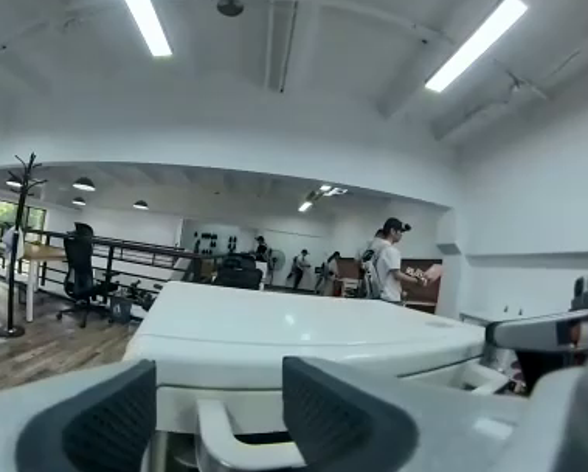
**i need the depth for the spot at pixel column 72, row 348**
Estimated at 1.31 m.

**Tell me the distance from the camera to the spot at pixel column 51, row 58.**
Its depth is about 1.74 m.

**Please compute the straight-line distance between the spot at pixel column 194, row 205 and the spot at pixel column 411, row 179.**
The distance is about 3.74 m.

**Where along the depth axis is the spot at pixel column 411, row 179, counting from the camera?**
It's about 3.34 m away.

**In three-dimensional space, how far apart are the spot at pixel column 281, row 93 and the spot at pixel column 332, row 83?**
I get 0.71 m.

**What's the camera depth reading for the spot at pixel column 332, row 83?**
Depth: 2.97 m.

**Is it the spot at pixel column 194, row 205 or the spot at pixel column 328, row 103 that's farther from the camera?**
The spot at pixel column 194, row 205, by depth.

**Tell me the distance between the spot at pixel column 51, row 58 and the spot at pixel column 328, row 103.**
Around 4.18 m.

